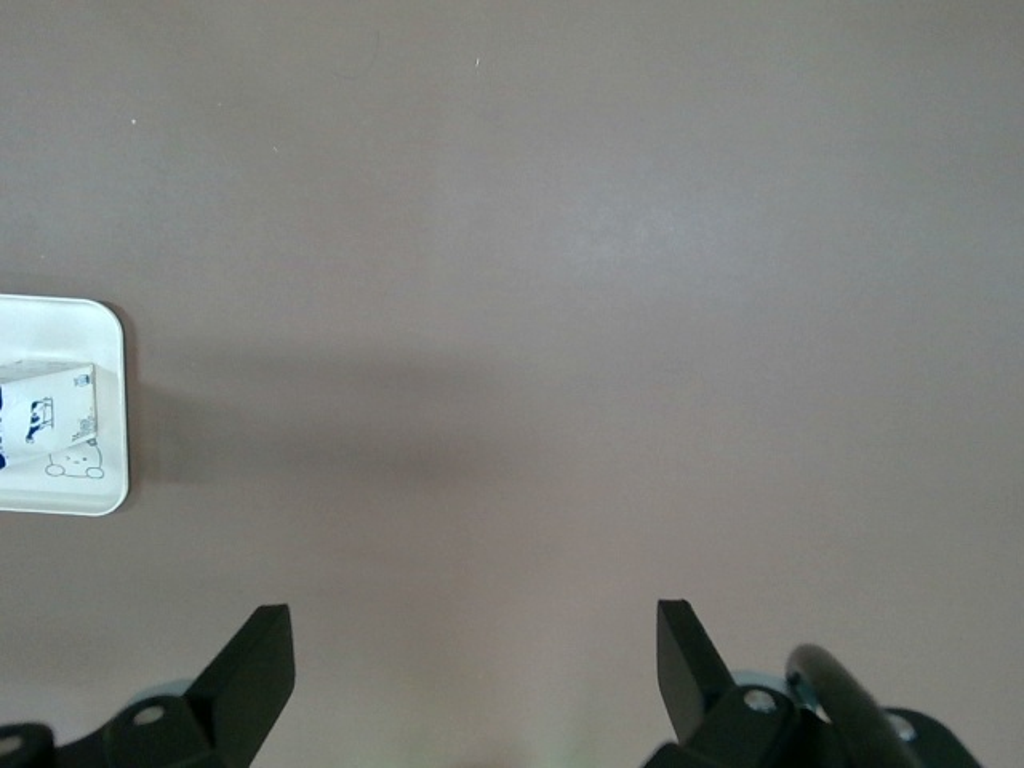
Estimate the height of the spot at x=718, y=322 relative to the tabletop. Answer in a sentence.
Relative to the tabletop, the height of the spot at x=718, y=322 is 0.000 m.
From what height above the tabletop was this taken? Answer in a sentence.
The lens's height over the tabletop is 0.599 m.
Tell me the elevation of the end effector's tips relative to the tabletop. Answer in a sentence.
To bring its tips level with the tabletop, the hand must descend 0.447 m.
